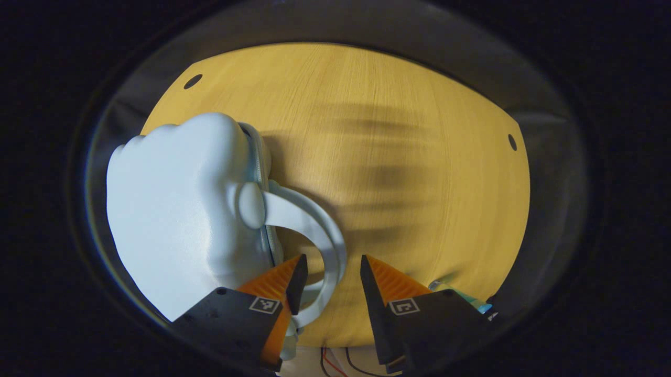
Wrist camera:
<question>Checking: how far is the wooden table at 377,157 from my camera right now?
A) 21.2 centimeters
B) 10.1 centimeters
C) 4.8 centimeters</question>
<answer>A) 21.2 centimeters</answer>
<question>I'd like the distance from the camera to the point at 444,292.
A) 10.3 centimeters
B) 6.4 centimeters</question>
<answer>B) 6.4 centimeters</answer>
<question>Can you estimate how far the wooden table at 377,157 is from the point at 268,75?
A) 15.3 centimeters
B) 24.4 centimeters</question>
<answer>B) 24.4 centimeters</answer>
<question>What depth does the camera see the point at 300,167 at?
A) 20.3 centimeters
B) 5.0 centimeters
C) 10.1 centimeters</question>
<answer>A) 20.3 centimeters</answer>
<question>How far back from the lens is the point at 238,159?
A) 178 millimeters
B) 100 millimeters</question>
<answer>B) 100 millimeters</answer>
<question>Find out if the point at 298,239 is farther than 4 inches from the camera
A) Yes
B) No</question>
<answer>A) Yes</answer>
